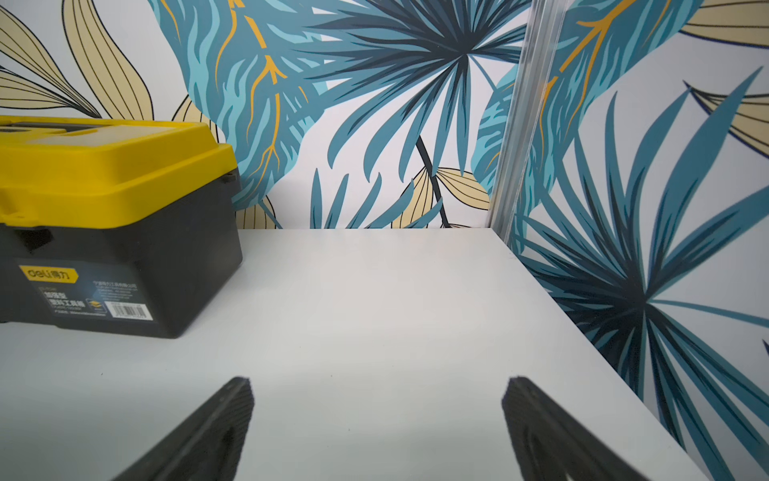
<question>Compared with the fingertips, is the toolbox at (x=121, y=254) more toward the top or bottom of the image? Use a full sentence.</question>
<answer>The toolbox at (x=121, y=254) is closer to the top edge than the fingertips.</answer>
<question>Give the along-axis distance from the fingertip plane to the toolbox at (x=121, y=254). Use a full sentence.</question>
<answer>In the gripper's forward direction, the gap from the tips to the toolbox at (x=121, y=254) measures 11.8 centimeters.</answer>
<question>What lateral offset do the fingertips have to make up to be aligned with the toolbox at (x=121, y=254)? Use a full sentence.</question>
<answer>Lining my fingers up with the toolbox at (x=121, y=254) takes a sideways move of 20.2 centimeters to the left.</answer>
